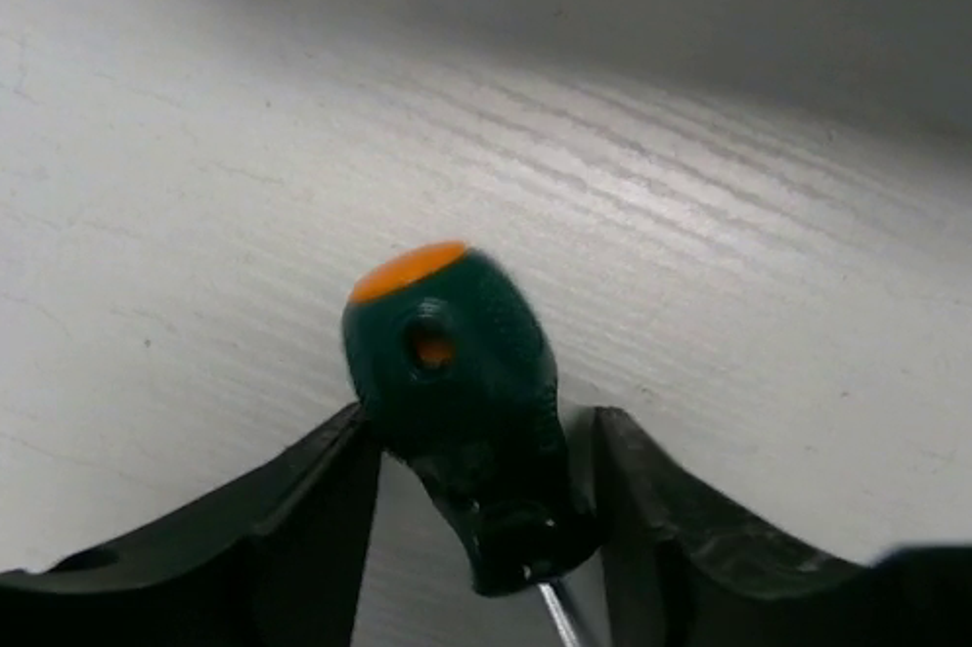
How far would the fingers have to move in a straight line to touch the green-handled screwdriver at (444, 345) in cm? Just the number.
3.0
